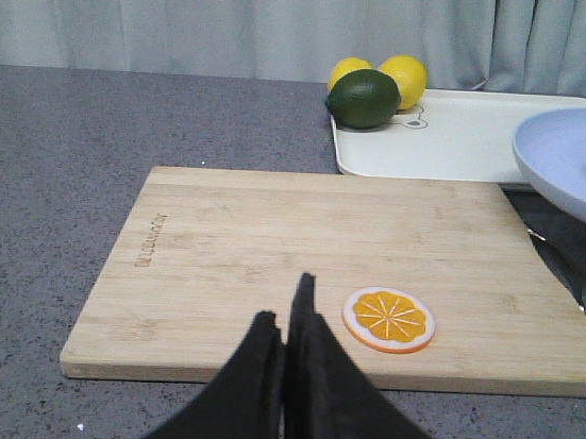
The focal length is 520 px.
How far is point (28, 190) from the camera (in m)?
0.474
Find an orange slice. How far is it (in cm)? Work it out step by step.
Pixel: (389, 319)
Opposite edges: (344, 305), (433, 335)
Size in the image = √((433 − 344)² + (335 − 305)²) = 94 px
Physical size ≈ 5.8 cm
Distance from the camera = focal length × physical size / size in the image = 520 × 5.8 / 94 = 32.1 cm
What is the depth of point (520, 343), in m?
0.326
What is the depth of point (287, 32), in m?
0.732
